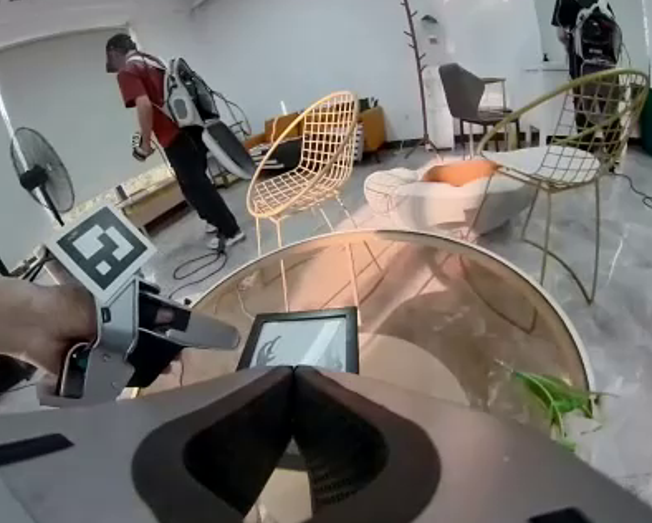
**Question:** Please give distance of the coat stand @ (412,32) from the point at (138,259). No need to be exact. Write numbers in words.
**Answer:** two hundred eighty-nine centimetres

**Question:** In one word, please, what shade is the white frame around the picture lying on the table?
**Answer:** Black

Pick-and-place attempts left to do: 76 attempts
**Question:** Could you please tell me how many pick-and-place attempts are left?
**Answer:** 76 attempts

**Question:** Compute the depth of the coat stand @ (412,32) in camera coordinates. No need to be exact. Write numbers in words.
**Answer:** one hundred eighty-four centimetres

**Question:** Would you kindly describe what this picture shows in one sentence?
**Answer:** A hand wearing a gripper device with a square marker reaches over a round glass table holding a framed picture, in a room with wire chairs, a fan and people wearing backpacks.

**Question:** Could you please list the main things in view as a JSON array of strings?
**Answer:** ["round glass table", "wire chairs", "picture frame", "green leaves", "standing fan", "coat stand", "grey chair", "people with backpacks", "hand-held gripper with a square marker"]

